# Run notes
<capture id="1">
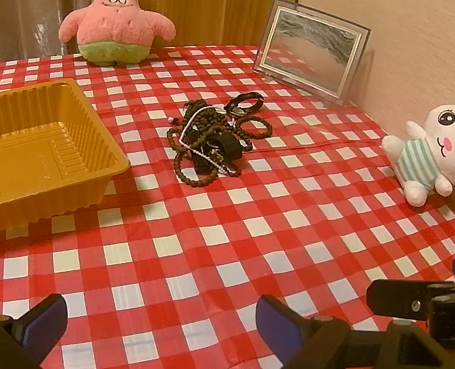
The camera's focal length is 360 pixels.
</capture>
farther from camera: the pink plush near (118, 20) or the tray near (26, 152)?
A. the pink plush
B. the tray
A
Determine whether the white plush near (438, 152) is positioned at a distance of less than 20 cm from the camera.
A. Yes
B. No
B
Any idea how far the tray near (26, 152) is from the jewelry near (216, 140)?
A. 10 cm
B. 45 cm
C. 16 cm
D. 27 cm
D
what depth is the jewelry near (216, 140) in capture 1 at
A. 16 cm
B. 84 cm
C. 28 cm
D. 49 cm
D
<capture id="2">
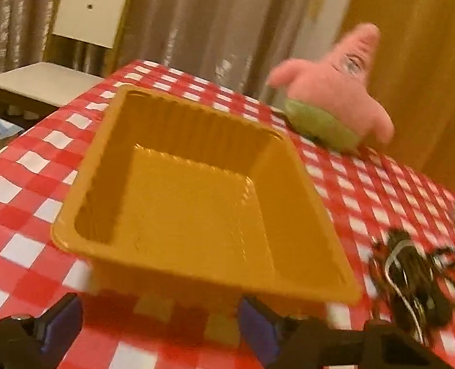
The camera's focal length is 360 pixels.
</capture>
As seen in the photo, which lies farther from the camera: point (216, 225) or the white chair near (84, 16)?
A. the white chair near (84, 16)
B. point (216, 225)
A
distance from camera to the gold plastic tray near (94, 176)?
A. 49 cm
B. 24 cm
B
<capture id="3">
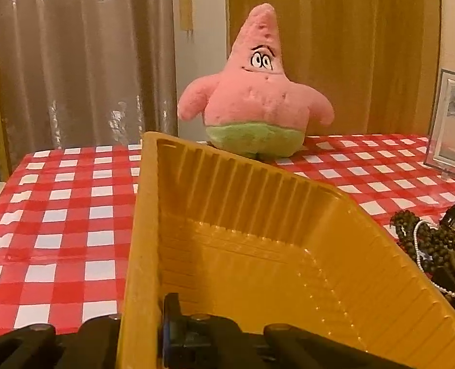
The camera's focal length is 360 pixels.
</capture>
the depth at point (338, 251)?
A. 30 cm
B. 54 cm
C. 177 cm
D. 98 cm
A
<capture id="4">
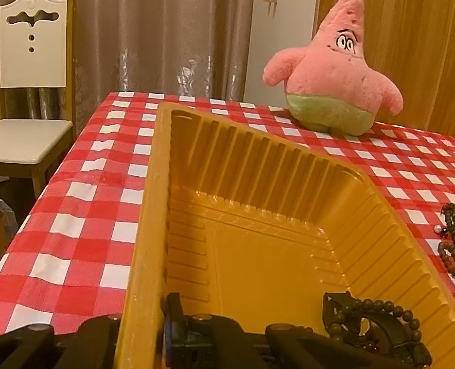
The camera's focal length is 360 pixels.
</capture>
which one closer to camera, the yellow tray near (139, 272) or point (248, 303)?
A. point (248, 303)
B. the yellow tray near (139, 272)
B
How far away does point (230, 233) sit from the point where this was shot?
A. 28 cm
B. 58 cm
A
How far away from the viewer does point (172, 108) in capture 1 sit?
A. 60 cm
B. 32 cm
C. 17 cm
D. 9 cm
A
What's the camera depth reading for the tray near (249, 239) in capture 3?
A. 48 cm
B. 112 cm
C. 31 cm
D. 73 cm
C
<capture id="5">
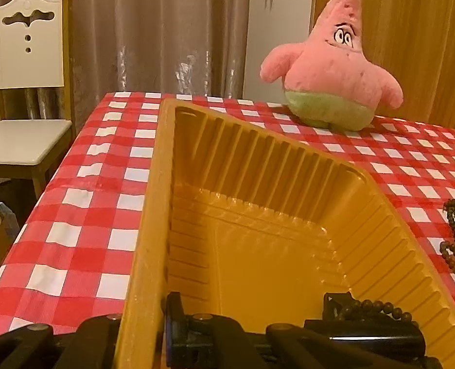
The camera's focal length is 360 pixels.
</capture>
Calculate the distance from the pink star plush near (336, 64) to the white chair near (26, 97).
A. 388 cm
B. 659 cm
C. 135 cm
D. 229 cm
C
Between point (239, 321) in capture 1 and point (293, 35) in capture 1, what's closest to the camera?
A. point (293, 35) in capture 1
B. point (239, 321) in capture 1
B
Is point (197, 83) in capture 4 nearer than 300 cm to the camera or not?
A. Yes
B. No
A
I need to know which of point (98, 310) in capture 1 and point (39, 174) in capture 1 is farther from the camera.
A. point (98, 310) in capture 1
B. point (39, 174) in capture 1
B
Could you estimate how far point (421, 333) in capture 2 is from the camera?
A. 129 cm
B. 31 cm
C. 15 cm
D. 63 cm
B
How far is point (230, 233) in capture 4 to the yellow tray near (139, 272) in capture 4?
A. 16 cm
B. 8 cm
A
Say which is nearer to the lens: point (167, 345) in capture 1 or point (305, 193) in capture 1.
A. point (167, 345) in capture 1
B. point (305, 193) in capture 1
A
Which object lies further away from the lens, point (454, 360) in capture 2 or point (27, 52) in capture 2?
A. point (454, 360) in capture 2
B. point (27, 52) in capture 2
B
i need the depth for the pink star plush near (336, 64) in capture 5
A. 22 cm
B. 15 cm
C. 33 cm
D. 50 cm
D
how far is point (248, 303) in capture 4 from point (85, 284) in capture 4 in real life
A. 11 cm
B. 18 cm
A
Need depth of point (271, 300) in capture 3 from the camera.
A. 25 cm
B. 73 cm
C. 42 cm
A
